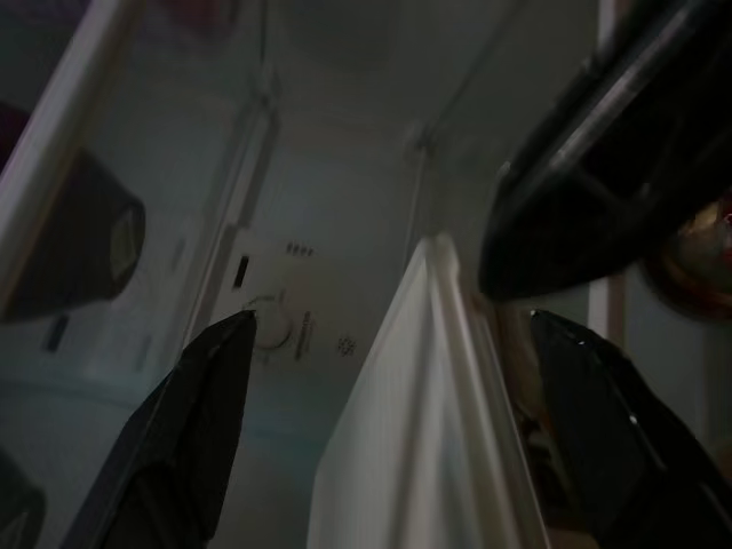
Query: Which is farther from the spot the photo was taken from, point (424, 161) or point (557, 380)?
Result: point (424, 161)
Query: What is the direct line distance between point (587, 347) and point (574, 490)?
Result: 25 millimetres
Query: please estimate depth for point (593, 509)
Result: 77 millimetres
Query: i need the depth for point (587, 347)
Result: 86 millimetres
